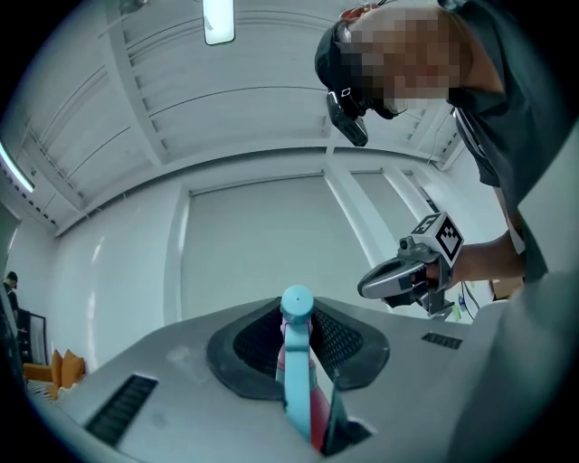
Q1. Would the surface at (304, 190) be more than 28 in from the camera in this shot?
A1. Yes.

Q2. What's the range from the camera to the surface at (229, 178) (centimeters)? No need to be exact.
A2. 130 cm.

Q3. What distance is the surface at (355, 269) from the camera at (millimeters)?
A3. 1007 mm.

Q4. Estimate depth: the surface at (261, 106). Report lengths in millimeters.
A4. 979 mm.

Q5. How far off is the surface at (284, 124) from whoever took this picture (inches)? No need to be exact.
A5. 46 in.

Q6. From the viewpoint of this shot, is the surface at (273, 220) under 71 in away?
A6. Yes.

